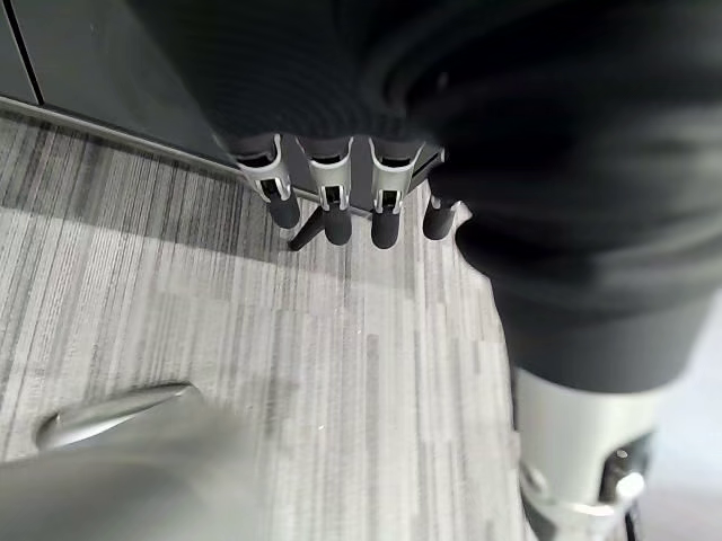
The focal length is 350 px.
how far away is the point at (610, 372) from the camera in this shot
0.076 metres
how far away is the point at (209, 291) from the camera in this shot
0.612 metres
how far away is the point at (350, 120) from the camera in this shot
0.075 metres
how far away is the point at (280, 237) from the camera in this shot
0.707 metres
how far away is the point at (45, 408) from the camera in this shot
0.470 metres
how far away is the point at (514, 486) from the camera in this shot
0.829 metres
